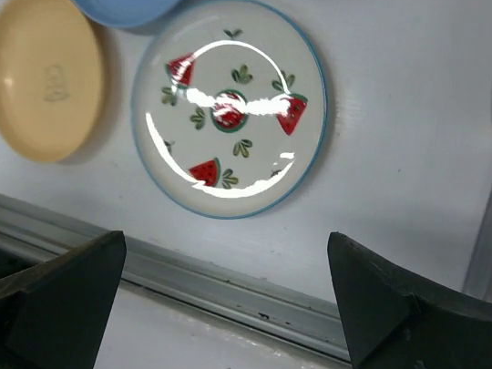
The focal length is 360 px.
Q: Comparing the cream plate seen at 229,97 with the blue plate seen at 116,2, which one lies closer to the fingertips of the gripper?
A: cream plate
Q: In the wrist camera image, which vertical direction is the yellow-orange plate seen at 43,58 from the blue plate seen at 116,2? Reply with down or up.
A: down
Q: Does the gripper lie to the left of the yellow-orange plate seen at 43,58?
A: no
